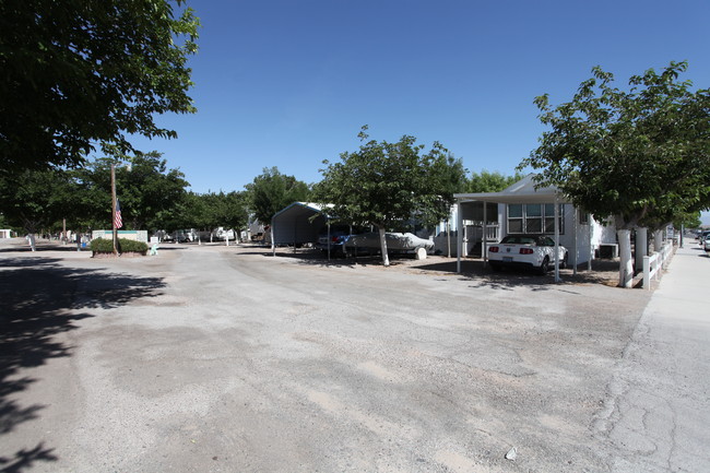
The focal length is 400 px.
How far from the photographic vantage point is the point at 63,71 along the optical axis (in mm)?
4934

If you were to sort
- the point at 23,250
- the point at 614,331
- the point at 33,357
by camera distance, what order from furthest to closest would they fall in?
the point at 23,250 > the point at 614,331 > the point at 33,357

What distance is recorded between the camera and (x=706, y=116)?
410 inches

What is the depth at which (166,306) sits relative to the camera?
8.46m

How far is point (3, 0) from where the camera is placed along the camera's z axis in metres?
4.98

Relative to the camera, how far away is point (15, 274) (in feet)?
46.2

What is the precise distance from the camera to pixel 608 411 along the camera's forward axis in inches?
143

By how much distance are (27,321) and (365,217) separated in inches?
466

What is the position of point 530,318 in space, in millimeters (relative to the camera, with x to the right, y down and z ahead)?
(3221, 1505, 7340)

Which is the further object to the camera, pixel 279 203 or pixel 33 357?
pixel 279 203

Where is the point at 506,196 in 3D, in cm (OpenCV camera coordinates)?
(509, -136, 1345)

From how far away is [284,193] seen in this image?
35.9 metres

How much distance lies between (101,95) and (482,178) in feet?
128

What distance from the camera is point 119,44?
6664 millimetres

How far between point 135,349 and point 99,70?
427cm

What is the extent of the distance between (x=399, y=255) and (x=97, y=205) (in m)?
22.9

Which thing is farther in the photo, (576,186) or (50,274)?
(50,274)

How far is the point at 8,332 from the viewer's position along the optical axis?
6.18m

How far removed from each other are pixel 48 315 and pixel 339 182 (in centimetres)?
1155

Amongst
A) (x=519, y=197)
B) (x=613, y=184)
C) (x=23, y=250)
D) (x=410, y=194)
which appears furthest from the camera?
(x=23, y=250)

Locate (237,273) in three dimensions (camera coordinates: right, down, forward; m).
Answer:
(-4.35, 1.38, 14.80)

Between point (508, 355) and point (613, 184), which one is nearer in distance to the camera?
point (508, 355)

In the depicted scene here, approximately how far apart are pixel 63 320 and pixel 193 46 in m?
5.85
